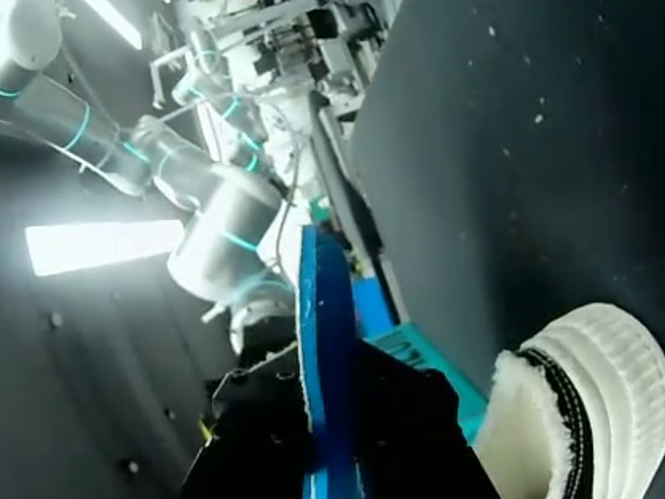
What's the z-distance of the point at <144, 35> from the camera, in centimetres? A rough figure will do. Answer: 360
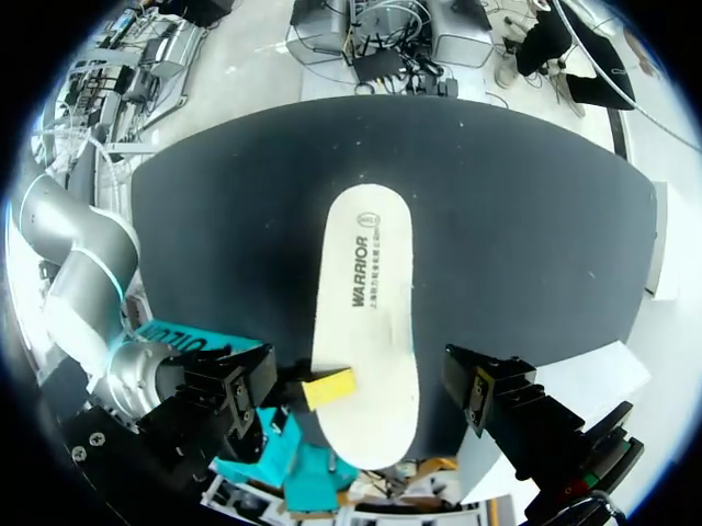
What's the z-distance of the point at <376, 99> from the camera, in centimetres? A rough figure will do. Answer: 22
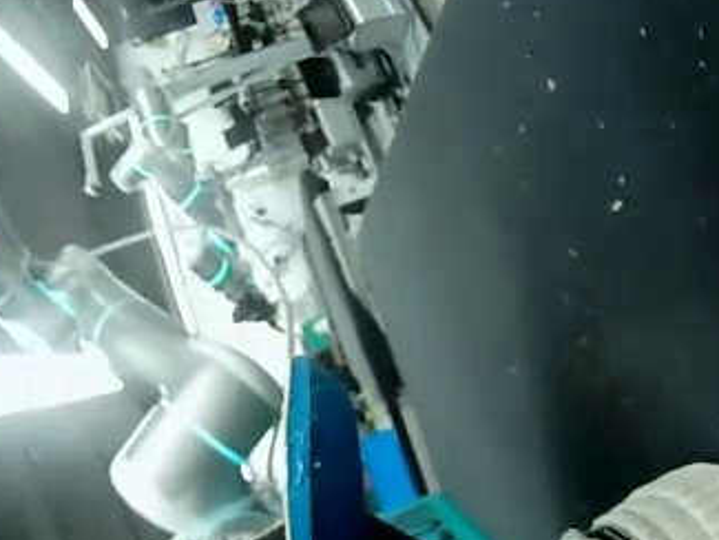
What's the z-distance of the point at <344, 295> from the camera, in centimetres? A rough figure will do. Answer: 128
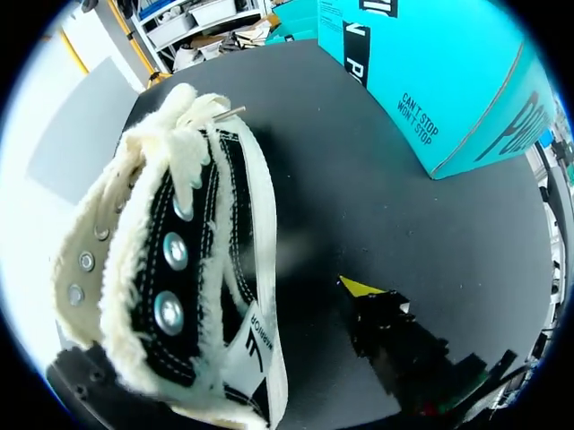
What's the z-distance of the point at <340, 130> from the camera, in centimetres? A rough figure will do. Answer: 15
